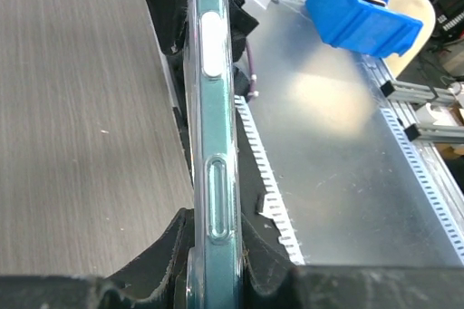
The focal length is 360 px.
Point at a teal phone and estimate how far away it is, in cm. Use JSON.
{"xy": [212, 137], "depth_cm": 8.4}
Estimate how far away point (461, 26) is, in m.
3.259
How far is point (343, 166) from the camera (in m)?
0.583
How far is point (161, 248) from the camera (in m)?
0.098
